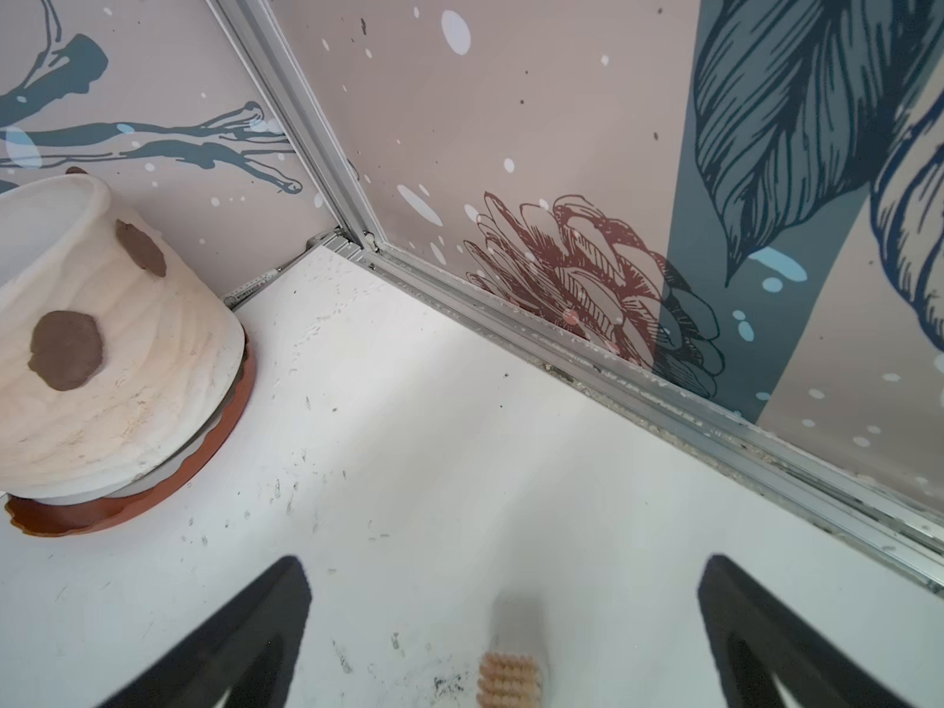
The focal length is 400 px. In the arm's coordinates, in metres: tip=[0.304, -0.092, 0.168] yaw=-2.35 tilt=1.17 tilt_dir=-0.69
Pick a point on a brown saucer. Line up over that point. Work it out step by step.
Brown saucer: pixel (41, 520)
Going straight down, the gripper lands at: (563, 649)
Gap right in the image ≈ -0.404 m
Gap up in the image ≈ 0.082 m
Image right, in the arm's axes = (cos(yaw), sin(yaw)) = (cos(-2.35), sin(-2.35)) = (-0.703, -0.711)
Image up, in the arm's axes = (-sin(yaw), cos(yaw)) = (0.711, -0.703)
Move = gap right × image right + gap up × image up = -0.404 × (-0.703, -0.711) + 0.082 × (0.711, -0.703) = (0.342, 0.230) m
New position = tip + move = (0.304, -0.092) + (0.342, 0.230) = (0.646, 0.138) m
Length of the move = √(0.342² + 0.230²) = 0.412 m
Lined up already (within 0.02 m)? 0.412 ≥ 0.02, so no
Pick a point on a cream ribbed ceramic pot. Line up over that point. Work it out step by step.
Cream ribbed ceramic pot: pixel (57, 274)
Going straight down, the gripper lands at: (563, 649)
Gap right in the image ≈ -0.270 m
Gap up in the image ≈ 0.159 m
Image right, in the arm's axes = (cos(yaw), sin(yaw)) = (cos(-2.35), sin(-2.35)) = (-0.703, -0.711)
Image up, in the arm's axes = (-sin(yaw), cos(yaw)) = (0.711, -0.703)
Move = gap right × image right + gap up × image up = -0.270 × (-0.703, -0.711) + 0.159 × (0.711, -0.703) = (0.303, 0.080) m
New position = tip + move = (0.304, -0.092) + (0.303, 0.080) = (0.607, -0.012) m
Length of the move = √(0.303² + 0.080²) = 0.313 m
Lined up already (within 0.02 m)? 0.313 ≥ 0.02, so no
